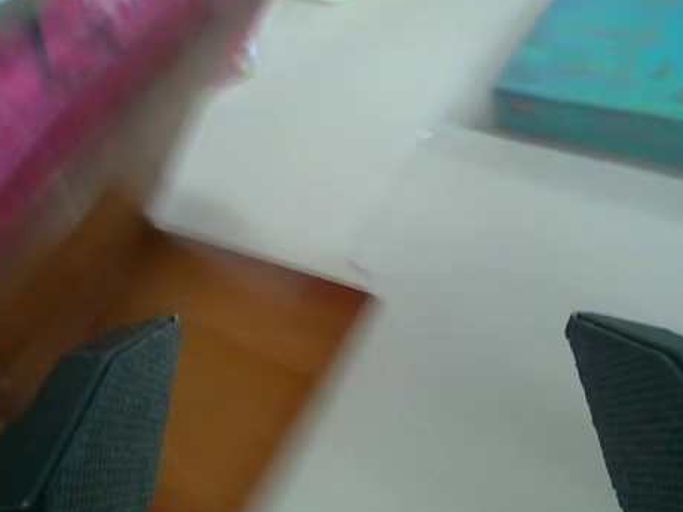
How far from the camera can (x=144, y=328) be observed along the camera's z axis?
91mm

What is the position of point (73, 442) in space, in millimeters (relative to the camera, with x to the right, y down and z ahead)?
(-29, 20, 61)

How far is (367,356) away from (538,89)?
19.3 cm

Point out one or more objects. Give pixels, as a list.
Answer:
- pink book (9,131)

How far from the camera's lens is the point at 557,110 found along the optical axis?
359 millimetres

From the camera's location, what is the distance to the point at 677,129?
32.5cm

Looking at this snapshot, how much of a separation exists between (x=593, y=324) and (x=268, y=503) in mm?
225

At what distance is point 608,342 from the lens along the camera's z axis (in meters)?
0.091

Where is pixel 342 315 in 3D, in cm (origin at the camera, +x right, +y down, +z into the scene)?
(0.0, 3.3, 32.4)

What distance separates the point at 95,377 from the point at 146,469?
20 millimetres

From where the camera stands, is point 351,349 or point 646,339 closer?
point 646,339

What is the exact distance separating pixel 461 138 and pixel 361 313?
0.147m

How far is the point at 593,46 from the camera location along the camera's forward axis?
1.230ft

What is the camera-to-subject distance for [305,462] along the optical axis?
0.945ft

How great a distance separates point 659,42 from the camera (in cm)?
36.2

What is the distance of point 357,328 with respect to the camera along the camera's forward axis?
1.056 ft
